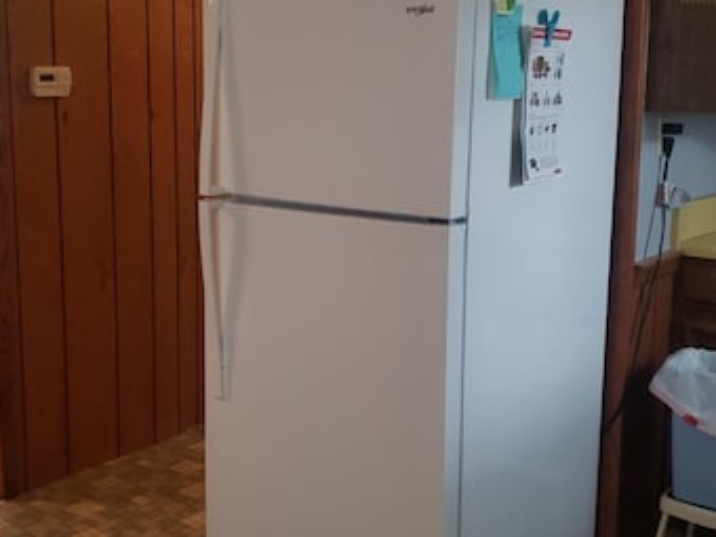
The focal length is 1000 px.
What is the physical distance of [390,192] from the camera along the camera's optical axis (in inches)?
80.5

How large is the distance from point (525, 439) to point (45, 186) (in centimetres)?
169

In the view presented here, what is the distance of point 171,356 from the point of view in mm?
3636

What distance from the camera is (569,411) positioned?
2.52 metres

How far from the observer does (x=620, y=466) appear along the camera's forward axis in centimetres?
273

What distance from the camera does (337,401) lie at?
2.21 metres

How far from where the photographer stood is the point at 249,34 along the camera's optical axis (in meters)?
2.22

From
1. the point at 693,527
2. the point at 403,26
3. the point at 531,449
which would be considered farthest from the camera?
the point at 693,527

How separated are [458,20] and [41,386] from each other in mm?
1931

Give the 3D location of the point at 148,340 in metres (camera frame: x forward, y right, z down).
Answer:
(3.53, -0.75, 0.26)

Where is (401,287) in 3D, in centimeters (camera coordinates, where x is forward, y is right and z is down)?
(206, 9, 4)

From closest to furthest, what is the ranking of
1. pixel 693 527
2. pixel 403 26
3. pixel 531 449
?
1. pixel 403 26
2. pixel 531 449
3. pixel 693 527

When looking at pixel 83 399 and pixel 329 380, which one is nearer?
pixel 329 380

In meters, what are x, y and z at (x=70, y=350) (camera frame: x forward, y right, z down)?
(3.25, -0.95, 0.27)

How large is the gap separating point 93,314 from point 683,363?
1.85 meters

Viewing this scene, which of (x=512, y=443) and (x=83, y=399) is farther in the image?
(x=83, y=399)

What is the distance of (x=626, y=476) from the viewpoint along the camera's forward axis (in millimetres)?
2780

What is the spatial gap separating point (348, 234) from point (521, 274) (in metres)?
0.40

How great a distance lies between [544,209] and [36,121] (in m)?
1.62

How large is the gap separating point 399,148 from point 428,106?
106 mm

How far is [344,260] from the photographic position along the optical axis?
2144mm

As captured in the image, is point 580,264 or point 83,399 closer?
point 580,264

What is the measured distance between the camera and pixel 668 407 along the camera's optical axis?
281cm
